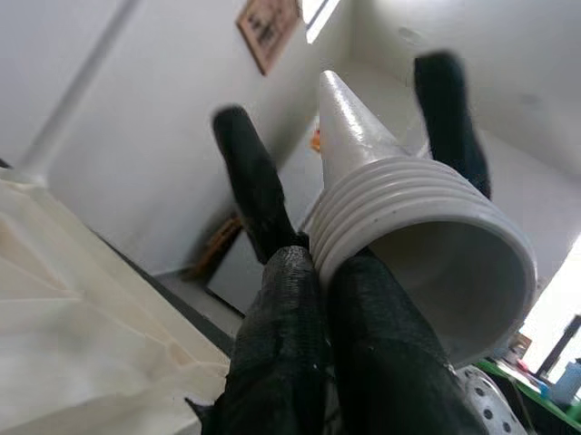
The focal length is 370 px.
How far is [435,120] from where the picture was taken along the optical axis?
6.20 inches

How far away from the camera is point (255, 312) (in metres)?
0.066

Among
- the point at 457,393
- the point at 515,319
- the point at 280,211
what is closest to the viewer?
the point at 457,393

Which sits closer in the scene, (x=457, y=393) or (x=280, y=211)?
(x=457, y=393)

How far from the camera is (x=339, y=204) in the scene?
0.268 ft

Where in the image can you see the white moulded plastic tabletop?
(83, 317)

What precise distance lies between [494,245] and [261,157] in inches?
3.87

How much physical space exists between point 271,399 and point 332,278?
0.025 metres

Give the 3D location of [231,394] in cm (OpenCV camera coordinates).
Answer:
(-1.2, 3.2, 6.5)

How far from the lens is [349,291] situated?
0.066 meters

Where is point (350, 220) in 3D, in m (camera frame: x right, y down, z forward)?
(0.011, 0.001, 0.075)

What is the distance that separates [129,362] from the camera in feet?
1.044

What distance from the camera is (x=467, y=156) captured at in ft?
0.511

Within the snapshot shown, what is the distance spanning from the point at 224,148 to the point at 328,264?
3.67 inches

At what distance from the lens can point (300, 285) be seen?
0.223 ft

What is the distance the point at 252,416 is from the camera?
59mm

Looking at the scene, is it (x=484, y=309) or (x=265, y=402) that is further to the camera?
(x=484, y=309)

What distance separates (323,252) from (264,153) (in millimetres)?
87
